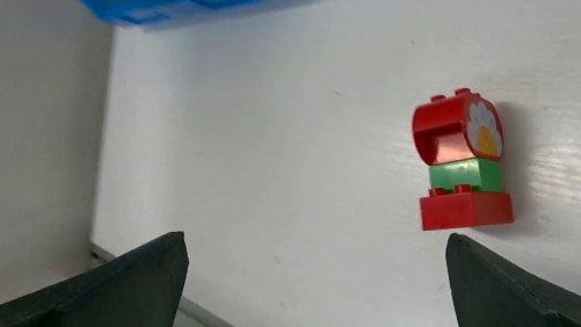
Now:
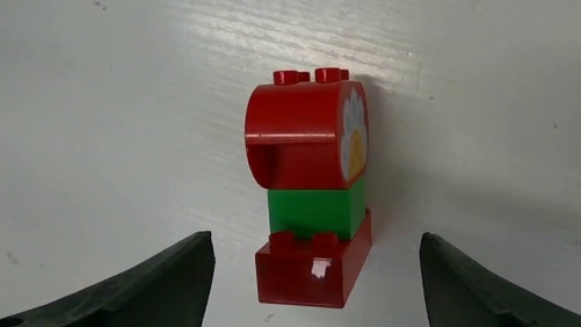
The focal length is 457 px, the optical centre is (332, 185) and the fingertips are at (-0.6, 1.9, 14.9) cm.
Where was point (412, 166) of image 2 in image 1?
[538, 158]
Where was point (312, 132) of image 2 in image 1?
[449, 121]
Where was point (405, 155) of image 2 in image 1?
[533, 153]
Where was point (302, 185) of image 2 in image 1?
[449, 159]
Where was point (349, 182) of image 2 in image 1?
[479, 153]
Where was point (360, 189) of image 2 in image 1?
[494, 169]
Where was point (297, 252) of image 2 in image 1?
[445, 195]
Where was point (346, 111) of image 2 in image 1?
[472, 110]
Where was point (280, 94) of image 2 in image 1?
[431, 105]
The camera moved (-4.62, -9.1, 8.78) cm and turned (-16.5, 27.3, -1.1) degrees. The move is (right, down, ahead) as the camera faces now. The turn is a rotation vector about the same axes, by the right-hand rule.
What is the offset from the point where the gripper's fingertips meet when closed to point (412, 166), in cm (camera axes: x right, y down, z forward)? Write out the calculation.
In image 1: (538, 158)
Lens distortion: small
Corrected for the turn = (538, 158) rotated by (16.5, -27.3, 1.1) degrees = (313, 28)
Disparity in y = 28 - 166 = -138 px
Pixels from centre = 28 - 185 = -157 px
Depth = (focal length · move down - pixels from centre · move ahead) / disparity = (457 · (-9.1) - (-157) · 8.78) / (-138) = (-4158.7 - (-1378.46)) / (-138) = -2780.24 / (-138) = 20.1 cm
Right of the camera = (x - centre x) · depth / focal length = (412 - 332) · 20.1 / 457 = 3.5 cm
Down from the camera = (y - centre y) · depth / focal length = (166 - 185) · 20.1 / 457 = -0.8 cm
From the fingertips = (right, down, depth) - fingertips = (3.5, -0.8, 20.1) - (-0.6, 1.9, 14.9) = (4.1, -2.7, 5.2) cm
Between the fingers? no
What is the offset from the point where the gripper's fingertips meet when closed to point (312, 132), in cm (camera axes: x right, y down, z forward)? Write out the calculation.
In image 1: (449, 121)
Lens distortion: small
Corrected for the turn = (449, 121) rotated by (16.5, -27.3, 1.1) degrees = (229, -24)
Disparity in y = -24 - 132 = -156 px
Pixels from centre = -24 - 185 = -209 px
Depth = (focal length · move down - pixels from centre · move ahead) / disparity = (457 · (-9.1) - (-209) · 8.78) / (-156) = (-4158.7 - (-1835.02)) / (-156) = -2323.68 / (-156) = 14.9 cm
Right of the camera = (x - centre x) · depth / focal length = (312 - 332) · 14.9 / 457 = -0.7 cm
Down from the camera = (y - centre y) · depth / focal length = (132 - 185) · 14.9 / 457 = -1.7 cm
From the fingertips = (right, down, depth) - fingertips = (-0.7, -1.7, 14.9) - (-0.6, 1.9, 14.9) = (-0.1, -3.6, 0.0) cm
Between the fingers? no
